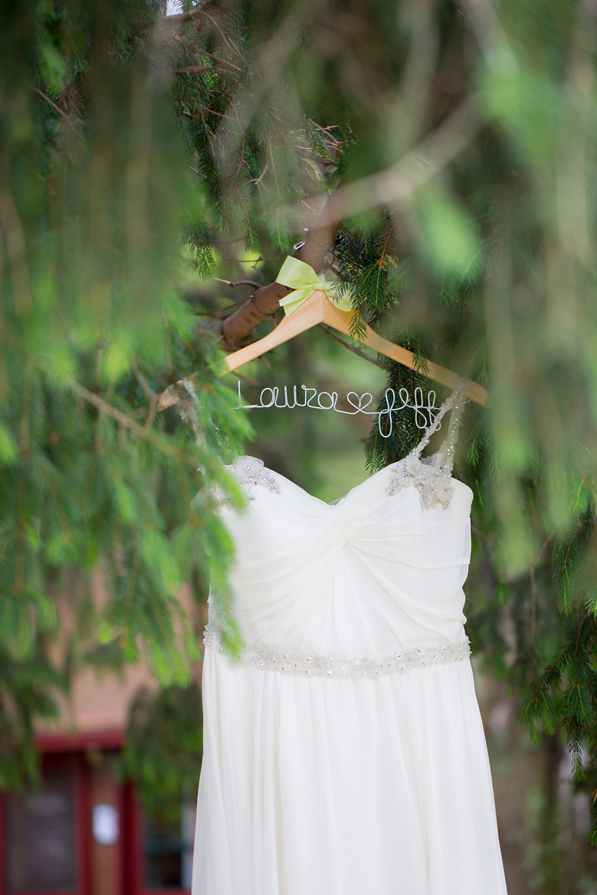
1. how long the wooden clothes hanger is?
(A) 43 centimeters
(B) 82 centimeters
(A)
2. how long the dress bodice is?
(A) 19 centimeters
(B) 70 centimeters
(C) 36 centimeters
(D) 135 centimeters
(C)
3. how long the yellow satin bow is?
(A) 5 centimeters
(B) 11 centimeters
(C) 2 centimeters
(B)
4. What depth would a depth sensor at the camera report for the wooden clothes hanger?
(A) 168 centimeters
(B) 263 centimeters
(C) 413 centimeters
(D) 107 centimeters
(A)
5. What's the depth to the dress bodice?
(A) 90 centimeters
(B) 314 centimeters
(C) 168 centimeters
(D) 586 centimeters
(C)
